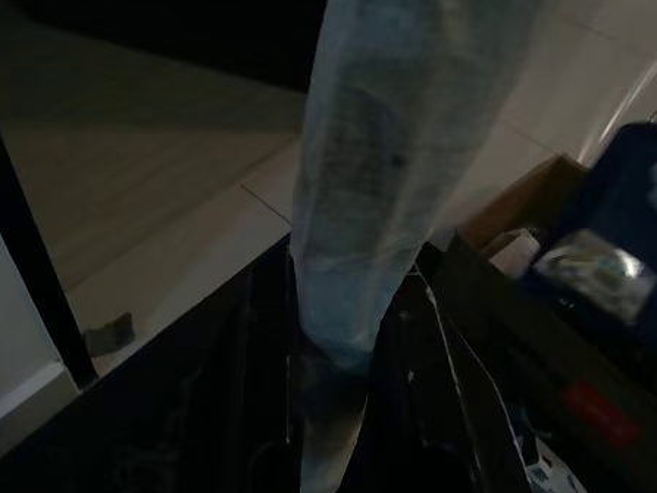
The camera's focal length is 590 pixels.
Prompt: For this image, determine the depth of pixel (147,349). Measure in centimetres. Digits only.
Response: 82.3

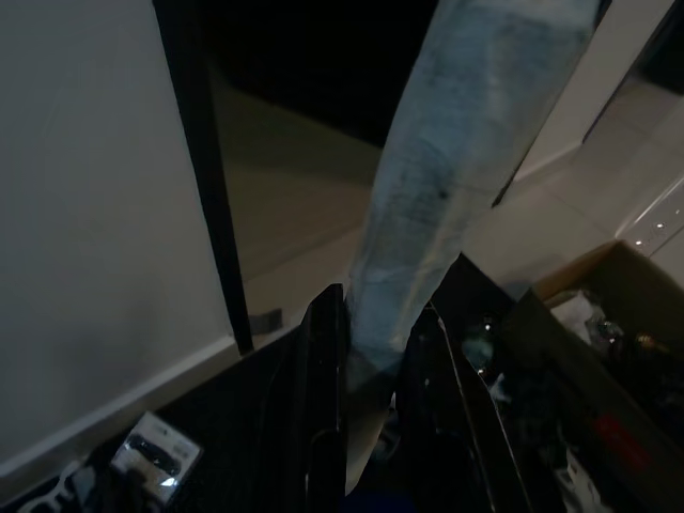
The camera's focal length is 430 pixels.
Prompt: For this image, determine the depth of pixel (631,257). Measure in centimetres. Digits only.
Response: 82.8

